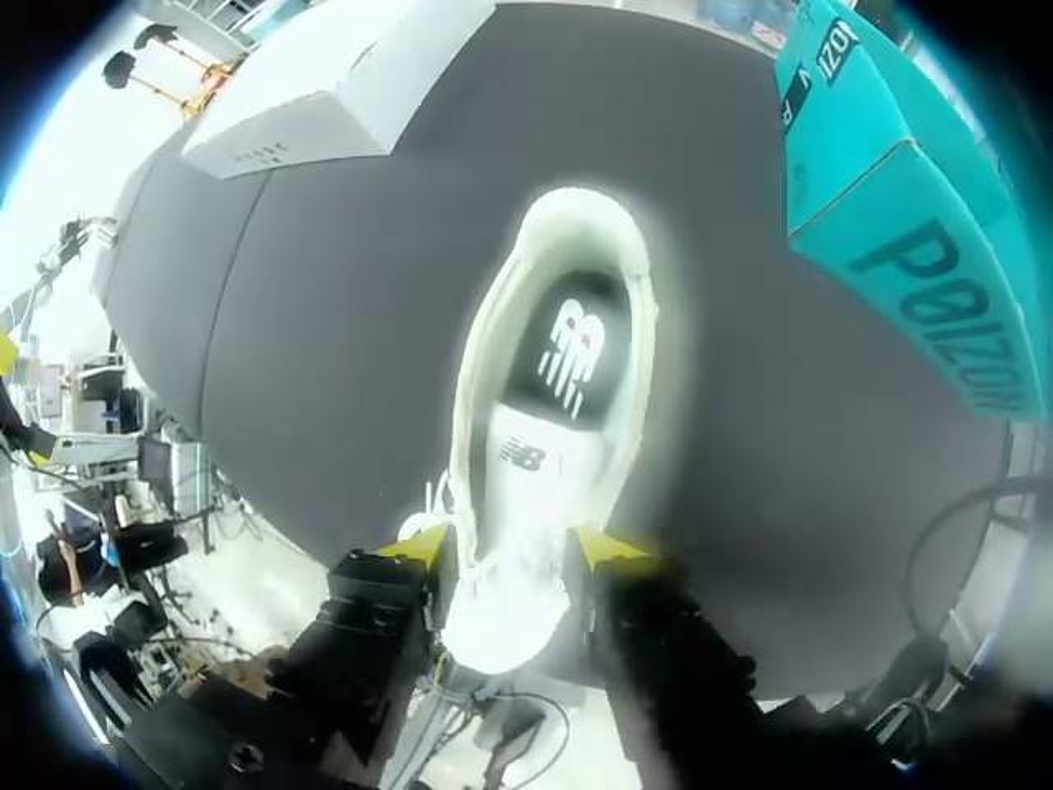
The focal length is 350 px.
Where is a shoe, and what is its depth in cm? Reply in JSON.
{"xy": [553, 379], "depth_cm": 17.8}
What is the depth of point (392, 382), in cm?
24.8
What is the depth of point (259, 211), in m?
0.288
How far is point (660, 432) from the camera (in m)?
0.211
